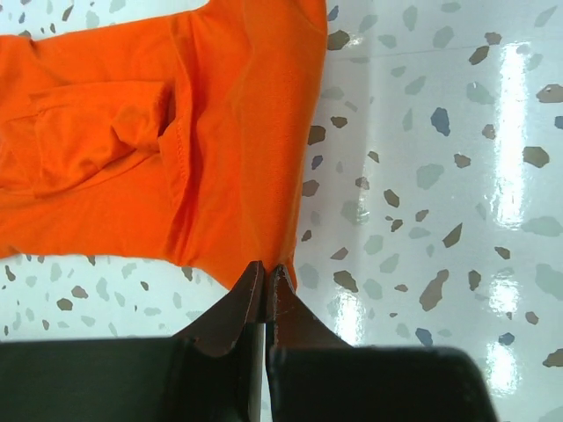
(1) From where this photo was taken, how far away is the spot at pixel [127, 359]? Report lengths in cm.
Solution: roughly 3.2 cm
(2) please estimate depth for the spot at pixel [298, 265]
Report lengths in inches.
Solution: roughly 10.3 in
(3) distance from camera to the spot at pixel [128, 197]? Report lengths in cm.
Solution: roughly 29.9 cm
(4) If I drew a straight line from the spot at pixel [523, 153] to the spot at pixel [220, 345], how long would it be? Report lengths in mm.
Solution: roughly 230 mm
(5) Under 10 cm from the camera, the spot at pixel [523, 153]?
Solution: no
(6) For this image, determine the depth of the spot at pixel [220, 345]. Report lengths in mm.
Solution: roughly 67 mm
